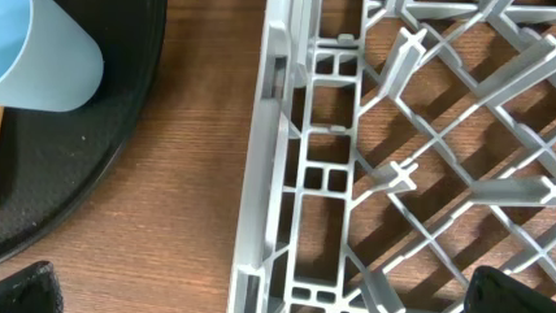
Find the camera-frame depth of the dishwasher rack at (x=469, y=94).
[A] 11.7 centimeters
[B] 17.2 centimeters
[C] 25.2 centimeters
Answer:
C
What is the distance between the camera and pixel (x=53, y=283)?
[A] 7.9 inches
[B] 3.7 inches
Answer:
B
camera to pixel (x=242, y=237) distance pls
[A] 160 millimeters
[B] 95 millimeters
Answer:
A
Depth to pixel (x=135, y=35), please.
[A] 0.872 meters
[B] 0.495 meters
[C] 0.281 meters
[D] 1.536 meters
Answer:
C
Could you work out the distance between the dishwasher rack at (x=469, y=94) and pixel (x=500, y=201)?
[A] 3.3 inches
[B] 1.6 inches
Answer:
A
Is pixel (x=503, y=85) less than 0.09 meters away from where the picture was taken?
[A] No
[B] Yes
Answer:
A
